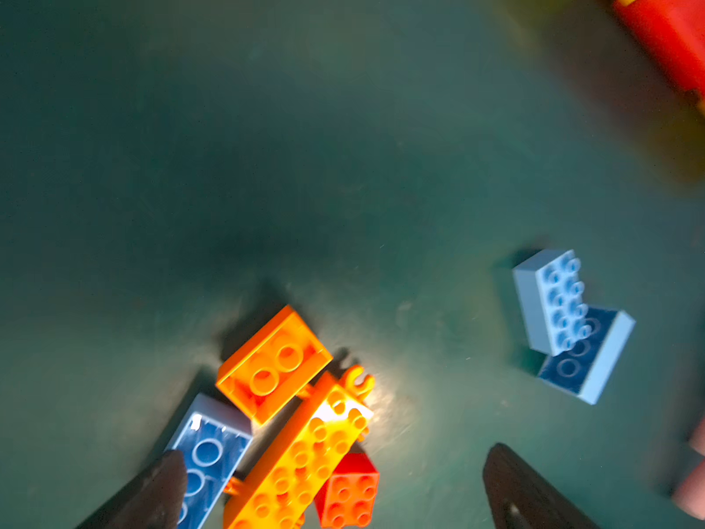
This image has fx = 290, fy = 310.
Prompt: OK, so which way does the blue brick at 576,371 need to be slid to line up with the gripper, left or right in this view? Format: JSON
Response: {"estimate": "left"}

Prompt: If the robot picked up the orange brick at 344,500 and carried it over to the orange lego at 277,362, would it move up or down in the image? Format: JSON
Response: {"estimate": "up"}

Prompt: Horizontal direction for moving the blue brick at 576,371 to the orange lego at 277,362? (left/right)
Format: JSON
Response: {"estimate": "left"}

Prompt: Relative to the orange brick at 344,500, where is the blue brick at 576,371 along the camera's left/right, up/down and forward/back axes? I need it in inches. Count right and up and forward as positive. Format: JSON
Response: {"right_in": 6.7, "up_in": 2.4, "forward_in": 1.5}

